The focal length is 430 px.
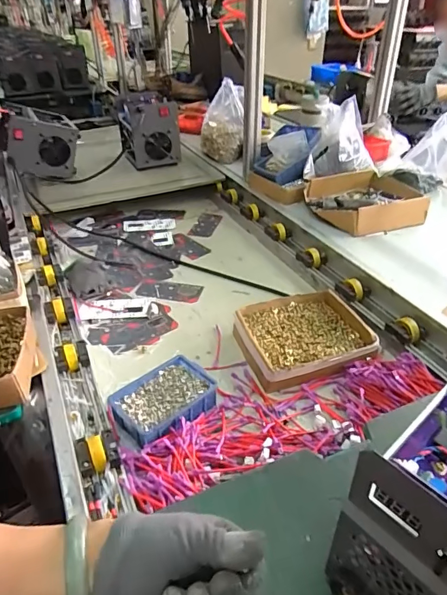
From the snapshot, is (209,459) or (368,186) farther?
(368,186)

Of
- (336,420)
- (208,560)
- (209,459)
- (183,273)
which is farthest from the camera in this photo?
(183,273)

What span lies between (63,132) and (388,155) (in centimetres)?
98.9

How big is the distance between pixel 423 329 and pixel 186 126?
1431mm

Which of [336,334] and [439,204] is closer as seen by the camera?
[336,334]

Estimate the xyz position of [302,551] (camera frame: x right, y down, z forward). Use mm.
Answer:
(80, 257, 440)

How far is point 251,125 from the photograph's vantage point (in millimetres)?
1281

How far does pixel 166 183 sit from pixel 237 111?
1.424 ft

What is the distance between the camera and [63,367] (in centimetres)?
72.3

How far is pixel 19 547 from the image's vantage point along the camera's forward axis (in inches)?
13.61

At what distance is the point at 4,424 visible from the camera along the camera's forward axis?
598mm

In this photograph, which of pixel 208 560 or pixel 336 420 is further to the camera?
pixel 336 420

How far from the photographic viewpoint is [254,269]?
103.5 cm

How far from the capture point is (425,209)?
103.8 centimetres

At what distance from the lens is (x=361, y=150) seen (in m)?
1.21

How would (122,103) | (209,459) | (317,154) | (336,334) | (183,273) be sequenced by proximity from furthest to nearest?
1. (122,103)
2. (317,154)
3. (183,273)
4. (336,334)
5. (209,459)

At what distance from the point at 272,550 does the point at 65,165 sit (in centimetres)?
128.3

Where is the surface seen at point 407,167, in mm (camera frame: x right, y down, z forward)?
(537, -380, 1271)

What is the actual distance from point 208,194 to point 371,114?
23.58 inches

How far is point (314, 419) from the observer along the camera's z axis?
26.37 inches

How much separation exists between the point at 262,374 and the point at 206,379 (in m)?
0.10

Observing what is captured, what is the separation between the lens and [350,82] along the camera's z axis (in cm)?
190.4

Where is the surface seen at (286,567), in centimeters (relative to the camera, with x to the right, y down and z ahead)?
(6.2, 26.5, 42.7)
